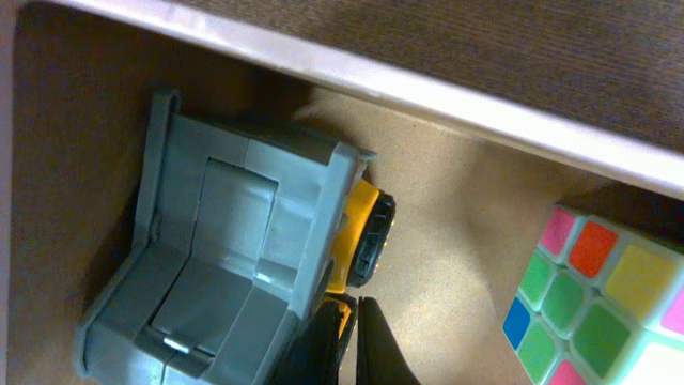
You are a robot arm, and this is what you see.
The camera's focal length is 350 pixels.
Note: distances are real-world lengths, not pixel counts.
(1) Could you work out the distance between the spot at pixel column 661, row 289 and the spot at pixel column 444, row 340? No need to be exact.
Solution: 0.09 meters.
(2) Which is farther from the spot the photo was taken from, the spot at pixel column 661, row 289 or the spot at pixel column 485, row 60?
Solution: The spot at pixel column 485, row 60.
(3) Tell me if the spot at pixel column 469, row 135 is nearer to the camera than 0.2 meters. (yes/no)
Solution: Yes.
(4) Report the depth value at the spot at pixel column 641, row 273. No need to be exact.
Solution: 0.09 meters.
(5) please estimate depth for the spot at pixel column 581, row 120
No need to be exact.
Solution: 0.13 meters.
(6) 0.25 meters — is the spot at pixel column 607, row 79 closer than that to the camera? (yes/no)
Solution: Yes.
